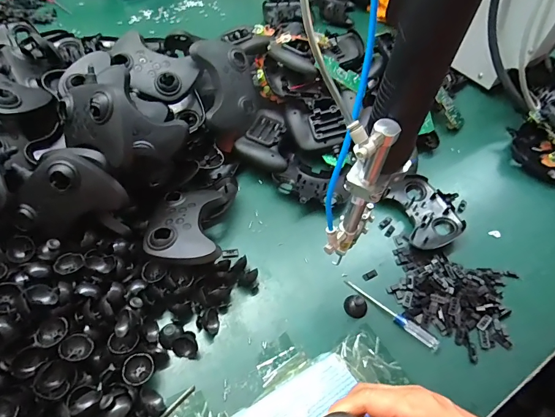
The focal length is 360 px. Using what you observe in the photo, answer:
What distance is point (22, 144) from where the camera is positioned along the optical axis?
1.383 feet

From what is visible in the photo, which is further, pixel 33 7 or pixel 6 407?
pixel 33 7

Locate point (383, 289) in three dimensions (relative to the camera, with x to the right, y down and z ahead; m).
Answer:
(0.129, 0.098, 0.442)

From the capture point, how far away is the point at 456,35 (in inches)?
7.87

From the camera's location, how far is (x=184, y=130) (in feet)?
1.495

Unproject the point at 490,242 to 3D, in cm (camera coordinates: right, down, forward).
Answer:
(29.9, 4.8, 51.3)

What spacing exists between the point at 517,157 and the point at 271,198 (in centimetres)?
42.1

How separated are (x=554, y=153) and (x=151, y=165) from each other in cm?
62.3

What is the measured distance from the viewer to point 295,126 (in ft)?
1.839

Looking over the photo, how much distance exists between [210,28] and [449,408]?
850 mm

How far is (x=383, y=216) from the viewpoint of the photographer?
1.694 ft

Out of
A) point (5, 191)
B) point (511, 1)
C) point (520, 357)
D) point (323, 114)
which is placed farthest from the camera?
point (511, 1)

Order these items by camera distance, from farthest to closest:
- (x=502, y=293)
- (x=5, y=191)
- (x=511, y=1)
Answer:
1. (x=511, y=1)
2. (x=502, y=293)
3. (x=5, y=191)

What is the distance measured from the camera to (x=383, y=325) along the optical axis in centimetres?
41.3

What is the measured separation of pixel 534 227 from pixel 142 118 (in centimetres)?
55.4

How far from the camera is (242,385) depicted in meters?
0.363

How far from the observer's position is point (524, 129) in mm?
659

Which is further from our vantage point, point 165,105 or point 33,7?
point 33,7

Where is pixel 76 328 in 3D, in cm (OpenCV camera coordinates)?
(-19.3, 11.5, 35.1)

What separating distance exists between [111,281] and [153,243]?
5.7 centimetres

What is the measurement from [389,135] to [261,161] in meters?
0.319

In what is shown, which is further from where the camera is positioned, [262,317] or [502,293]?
[502,293]

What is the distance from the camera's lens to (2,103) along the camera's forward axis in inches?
15.74
